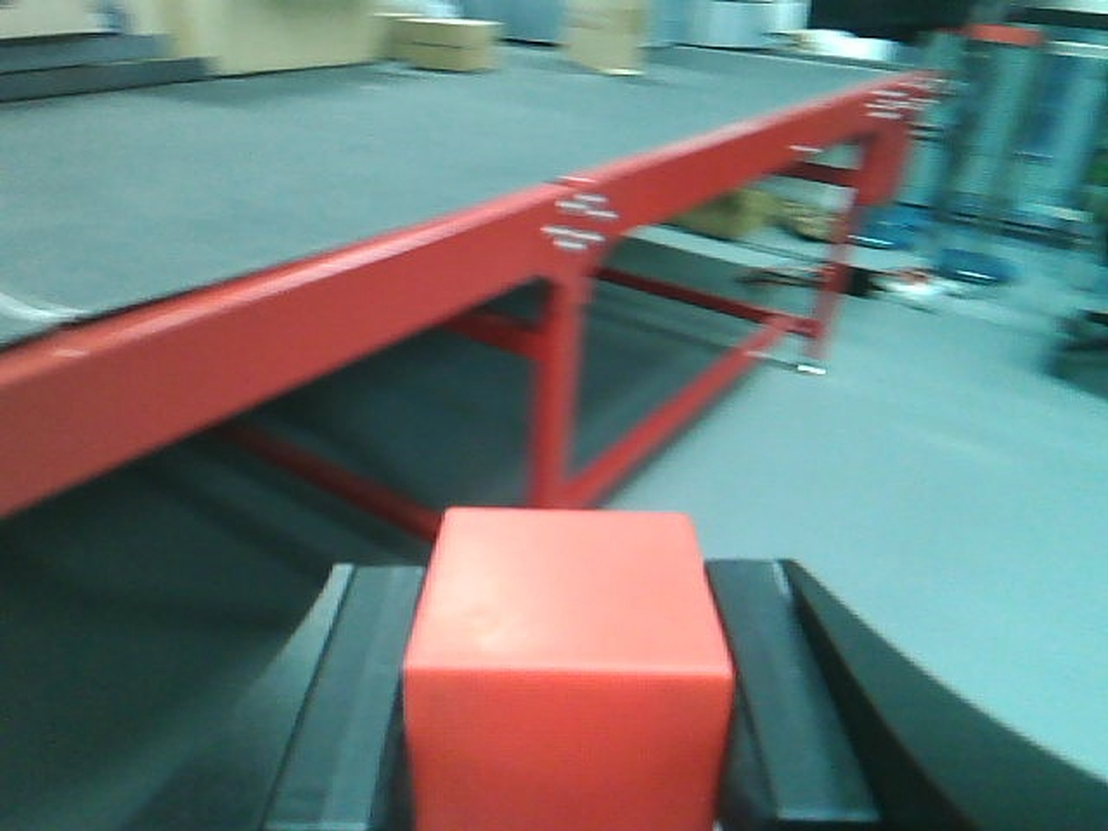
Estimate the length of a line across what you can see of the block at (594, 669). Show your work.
True size ≈ 3.8 cm
Endpoints: (404, 669), (734, 669)
Apparent size = 734 - 404 = 330 px
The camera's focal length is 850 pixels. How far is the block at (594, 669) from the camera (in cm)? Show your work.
Depth = focal length · true size / apparent size = 850 · 3.8 / 330 = 9.8 cm
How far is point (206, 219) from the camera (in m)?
0.91
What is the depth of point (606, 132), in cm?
139.1
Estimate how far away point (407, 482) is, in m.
1.85
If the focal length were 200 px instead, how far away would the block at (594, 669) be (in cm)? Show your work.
Depth = focal length · true size / apparent size = 200 · 3.8 / 330 = 2.3 cm
